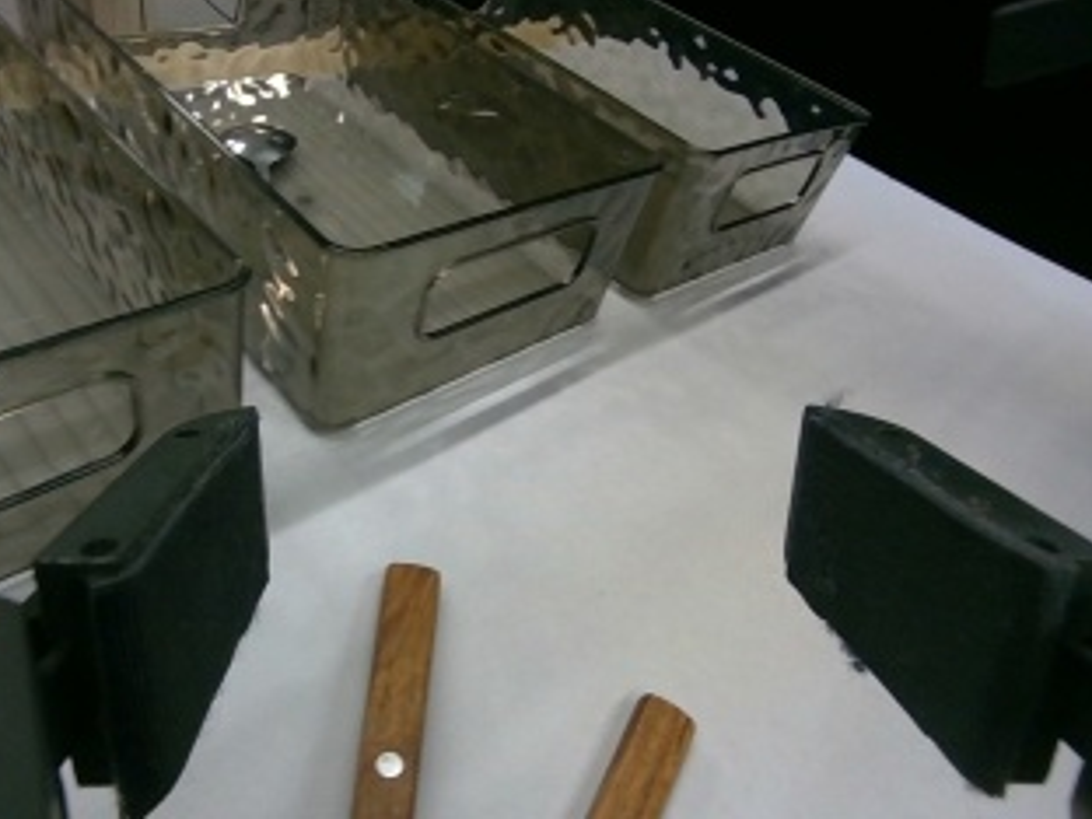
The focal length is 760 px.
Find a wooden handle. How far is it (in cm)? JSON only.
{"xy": [645, 761], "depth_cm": 19.2}
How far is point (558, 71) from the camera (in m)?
0.343
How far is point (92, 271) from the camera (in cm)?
28.8
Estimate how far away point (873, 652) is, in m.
0.074
